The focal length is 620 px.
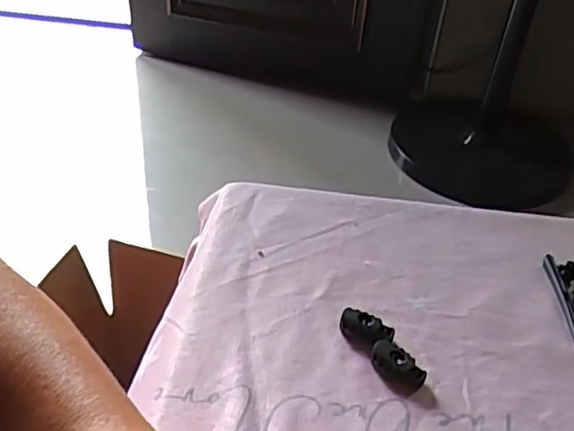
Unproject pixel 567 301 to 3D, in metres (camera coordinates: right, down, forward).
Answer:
(0.162, 0.050, 0.359)

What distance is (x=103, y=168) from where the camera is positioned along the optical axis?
1605mm

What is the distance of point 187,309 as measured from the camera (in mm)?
334

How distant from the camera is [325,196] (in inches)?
16.51

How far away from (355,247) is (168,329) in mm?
125

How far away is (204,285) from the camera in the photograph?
1.139 ft

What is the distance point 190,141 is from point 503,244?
108.0 cm

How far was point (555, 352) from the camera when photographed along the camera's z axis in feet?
1.082

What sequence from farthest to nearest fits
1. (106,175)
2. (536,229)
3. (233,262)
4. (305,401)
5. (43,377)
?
(106,175) → (536,229) → (233,262) → (305,401) → (43,377)

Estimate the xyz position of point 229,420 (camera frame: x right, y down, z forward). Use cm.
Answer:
(-2.6, 9.3, 28.3)

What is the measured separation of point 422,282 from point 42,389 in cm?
21.7

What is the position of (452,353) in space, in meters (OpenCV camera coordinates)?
(0.086, 0.072, 0.323)

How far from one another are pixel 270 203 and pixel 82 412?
8.43 inches

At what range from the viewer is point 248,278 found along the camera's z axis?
0.356 meters

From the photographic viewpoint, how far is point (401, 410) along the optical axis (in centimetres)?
29.5

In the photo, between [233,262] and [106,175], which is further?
[106,175]

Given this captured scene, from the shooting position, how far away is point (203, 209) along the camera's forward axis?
43.8 cm

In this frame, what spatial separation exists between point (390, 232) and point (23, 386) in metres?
0.241

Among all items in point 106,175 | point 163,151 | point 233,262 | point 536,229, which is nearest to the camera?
point 233,262

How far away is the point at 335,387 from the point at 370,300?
64mm

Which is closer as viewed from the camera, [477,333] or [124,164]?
[477,333]

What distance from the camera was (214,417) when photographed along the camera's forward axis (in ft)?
0.934
